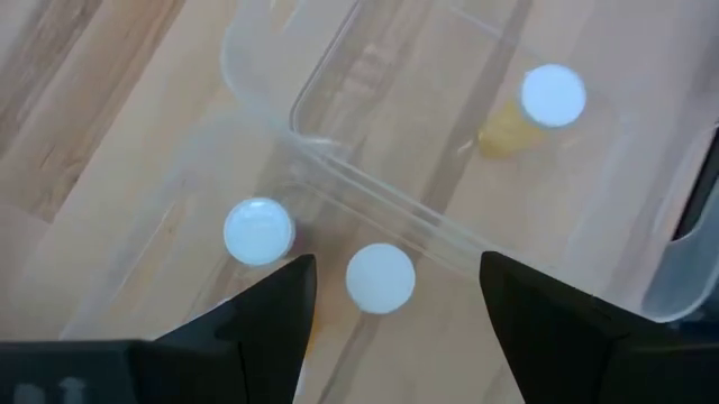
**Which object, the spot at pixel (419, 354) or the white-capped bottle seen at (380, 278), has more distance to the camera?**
the spot at pixel (419, 354)

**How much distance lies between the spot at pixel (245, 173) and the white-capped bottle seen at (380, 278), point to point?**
11.3 centimetres

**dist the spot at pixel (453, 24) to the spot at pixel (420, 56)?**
3.0 centimetres

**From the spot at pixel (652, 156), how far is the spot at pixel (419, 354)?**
18.2 centimetres

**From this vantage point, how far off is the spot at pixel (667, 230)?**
21.3 centimetres

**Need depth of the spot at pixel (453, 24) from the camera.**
22.2 centimetres

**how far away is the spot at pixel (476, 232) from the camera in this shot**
21.0 centimetres

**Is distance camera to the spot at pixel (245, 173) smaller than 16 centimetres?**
no

